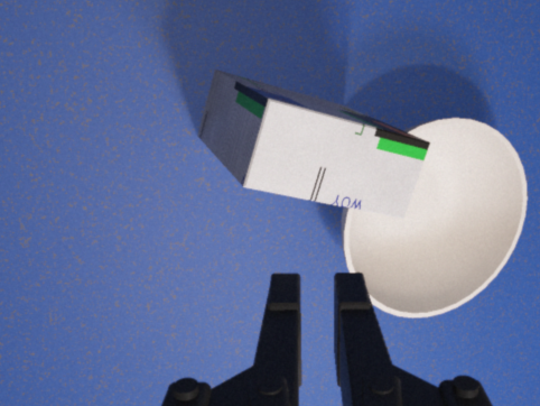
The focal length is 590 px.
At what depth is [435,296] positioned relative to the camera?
0.39m

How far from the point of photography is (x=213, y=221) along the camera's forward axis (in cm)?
36.3

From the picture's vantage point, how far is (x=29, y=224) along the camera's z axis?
32.9 centimetres

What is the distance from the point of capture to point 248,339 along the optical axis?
1.310 feet

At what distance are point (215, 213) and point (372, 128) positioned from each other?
0.431 ft

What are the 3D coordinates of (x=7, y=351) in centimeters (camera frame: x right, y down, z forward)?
(-15.0, 8.5, 34.9)

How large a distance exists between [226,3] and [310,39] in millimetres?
54

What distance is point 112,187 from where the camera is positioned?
33.7 cm

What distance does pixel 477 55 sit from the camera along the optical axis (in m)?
0.38

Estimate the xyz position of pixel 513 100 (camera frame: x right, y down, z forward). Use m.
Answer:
(0.170, -0.071, 0.404)

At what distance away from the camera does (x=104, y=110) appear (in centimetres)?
32.2

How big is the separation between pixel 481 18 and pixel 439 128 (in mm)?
81

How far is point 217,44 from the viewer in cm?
32.9
